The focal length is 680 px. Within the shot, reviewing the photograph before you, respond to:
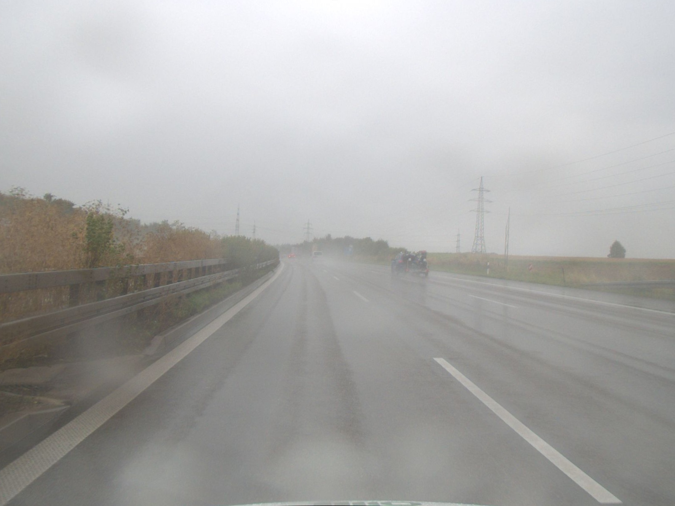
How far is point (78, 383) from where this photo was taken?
862cm

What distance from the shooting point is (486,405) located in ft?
22.8

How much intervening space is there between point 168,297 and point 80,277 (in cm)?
260

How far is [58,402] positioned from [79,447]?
1504 millimetres

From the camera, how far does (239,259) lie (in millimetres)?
28141

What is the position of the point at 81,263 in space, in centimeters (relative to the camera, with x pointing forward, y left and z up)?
(1011, 381, -15)

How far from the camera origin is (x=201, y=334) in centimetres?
1261

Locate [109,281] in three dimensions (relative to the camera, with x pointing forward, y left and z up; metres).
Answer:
(9.97, 3.35, -0.39)

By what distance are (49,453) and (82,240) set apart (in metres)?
5.62

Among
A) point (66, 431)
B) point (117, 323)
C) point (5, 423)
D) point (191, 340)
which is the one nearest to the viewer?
point (5, 423)

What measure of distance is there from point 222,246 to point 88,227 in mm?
18258

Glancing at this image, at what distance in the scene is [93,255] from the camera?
1017 cm

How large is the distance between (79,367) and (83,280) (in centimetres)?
117

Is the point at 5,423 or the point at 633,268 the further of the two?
the point at 633,268

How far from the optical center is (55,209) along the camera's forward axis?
1162cm

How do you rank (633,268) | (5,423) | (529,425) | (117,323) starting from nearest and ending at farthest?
(5,423) → (529,425) → (117,323) → (633,268)

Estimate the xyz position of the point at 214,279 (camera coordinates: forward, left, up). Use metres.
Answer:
(18.81, 3.41, -0.71)

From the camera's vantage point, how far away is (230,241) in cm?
2881

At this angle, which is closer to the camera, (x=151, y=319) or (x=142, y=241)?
(x=151, y=319)

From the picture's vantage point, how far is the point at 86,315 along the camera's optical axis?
30.5 ft

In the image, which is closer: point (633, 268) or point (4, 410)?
point (4, 410)

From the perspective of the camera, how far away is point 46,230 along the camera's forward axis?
1022 cm

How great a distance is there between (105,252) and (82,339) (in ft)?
4.20
